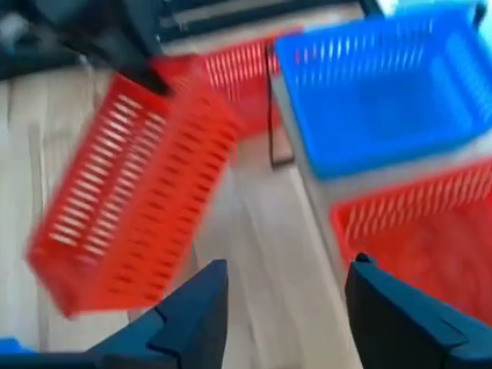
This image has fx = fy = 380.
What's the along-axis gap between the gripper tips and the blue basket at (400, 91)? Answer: approximately 25.4 centimetres
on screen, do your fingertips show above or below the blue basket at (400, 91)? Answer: below
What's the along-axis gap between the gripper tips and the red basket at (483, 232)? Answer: approximately 16.9 centimetres
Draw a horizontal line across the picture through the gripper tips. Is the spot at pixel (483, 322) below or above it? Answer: below
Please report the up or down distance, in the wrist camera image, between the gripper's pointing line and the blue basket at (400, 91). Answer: 3.8 centimetres up
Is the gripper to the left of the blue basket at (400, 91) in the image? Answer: yep
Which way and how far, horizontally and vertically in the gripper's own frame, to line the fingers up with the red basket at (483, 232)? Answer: 16.7 centimetres to the right and 6.2 centimetres down
